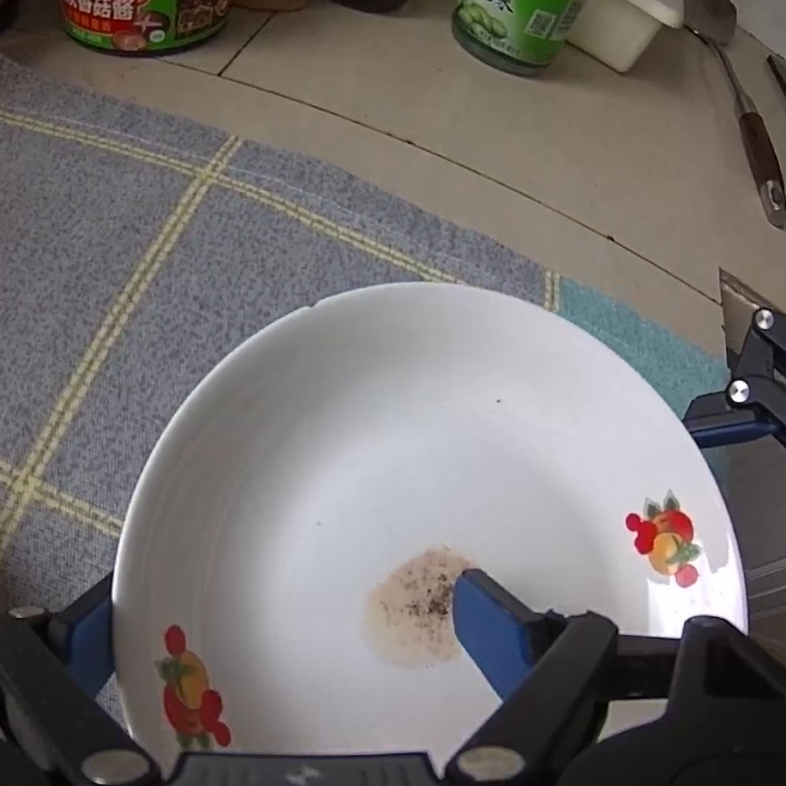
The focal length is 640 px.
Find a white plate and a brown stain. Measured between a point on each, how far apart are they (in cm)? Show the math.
White plate: pixel (384, 426), depth ≈ 16.8 cm
Brown stain: pixel (407, 611), depth ≈ 15.8 cm
Offset across the image ≈ 4.8 cm
Depth offset = 16.8 - 15.8 = 1.0 cm
Total distance = sqrt(offset across the image^2 + depth offset^2) = sqrt(4.8^2 + 1.0^2) = 4.9 cm
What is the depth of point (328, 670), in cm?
14.9
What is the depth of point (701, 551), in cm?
16.1
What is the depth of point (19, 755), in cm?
6.0
